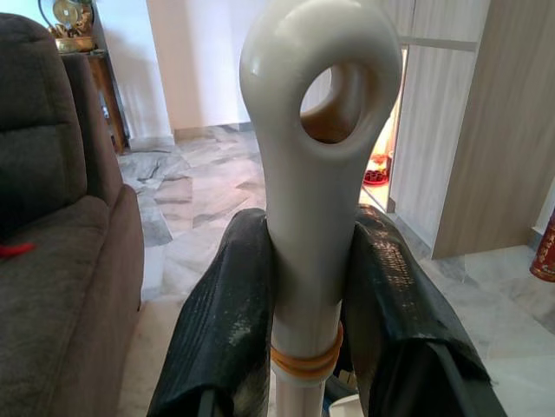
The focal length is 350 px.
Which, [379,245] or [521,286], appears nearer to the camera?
[379,245]

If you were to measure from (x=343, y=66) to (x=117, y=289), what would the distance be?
94.4 centimetres

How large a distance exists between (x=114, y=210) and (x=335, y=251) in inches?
38.64

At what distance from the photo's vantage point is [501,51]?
1.045 meters

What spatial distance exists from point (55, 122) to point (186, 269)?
2.547 feet

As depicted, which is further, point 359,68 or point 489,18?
point 489,18

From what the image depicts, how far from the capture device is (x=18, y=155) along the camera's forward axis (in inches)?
32.63

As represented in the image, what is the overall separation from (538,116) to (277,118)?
4.810 ft

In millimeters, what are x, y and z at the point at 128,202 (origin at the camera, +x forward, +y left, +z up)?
(1042, 444, 16)

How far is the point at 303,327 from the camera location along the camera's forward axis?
0.296 feet

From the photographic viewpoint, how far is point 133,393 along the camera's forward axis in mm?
974

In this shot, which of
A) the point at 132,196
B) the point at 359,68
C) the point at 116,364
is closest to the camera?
the point at 359,68

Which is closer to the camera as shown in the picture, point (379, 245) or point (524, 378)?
point (379, 245)

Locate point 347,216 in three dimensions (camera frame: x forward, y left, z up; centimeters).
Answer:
(7.8, -1.5, -0.2)

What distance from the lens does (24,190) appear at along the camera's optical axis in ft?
2.747

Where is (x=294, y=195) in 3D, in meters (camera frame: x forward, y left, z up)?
(0.071, -0.003, 0.003)

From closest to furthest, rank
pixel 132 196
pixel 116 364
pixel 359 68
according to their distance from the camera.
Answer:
pixel 359 68, pixel 116 364, pixel 132 196

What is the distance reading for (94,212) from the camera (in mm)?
873

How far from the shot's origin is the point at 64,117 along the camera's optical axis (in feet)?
2.826

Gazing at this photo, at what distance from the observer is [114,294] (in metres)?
0.864

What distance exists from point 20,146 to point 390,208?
149.2cm

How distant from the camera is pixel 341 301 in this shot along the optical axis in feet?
0.319

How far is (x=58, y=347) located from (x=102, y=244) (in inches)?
13.78
